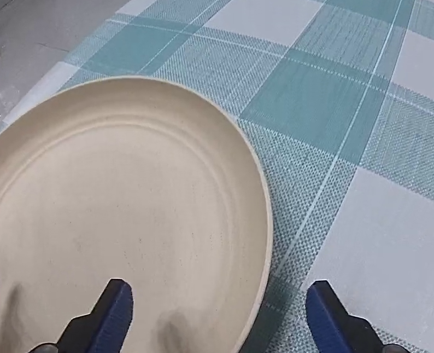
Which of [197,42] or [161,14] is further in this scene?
[161,14]

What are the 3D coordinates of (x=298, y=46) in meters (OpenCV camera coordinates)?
(0.058, -0.095, 0.224)

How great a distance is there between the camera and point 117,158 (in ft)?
0.634

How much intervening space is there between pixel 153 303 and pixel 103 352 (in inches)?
2.42

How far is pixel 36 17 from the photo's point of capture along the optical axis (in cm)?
140.4

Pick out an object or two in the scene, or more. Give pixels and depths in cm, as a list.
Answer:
- large cream plate (104, 219): 17.2 cm

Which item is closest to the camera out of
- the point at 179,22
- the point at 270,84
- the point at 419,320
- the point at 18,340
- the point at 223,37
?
the point at 419,320

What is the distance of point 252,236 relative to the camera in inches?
5.30

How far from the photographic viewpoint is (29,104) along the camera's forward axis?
24.5 centimetres

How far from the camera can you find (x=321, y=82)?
202 millimetres

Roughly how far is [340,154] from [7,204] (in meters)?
0.206

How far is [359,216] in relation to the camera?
0.500 ft

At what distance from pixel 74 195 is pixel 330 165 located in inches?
5.64

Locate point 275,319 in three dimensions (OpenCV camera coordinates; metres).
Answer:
(0.026, 0.062, 0.134)

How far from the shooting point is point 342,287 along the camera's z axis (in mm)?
137

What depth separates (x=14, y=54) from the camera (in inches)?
48.90

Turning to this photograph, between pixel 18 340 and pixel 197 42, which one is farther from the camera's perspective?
pixel 197 42

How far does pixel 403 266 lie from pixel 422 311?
2.4 centimetres
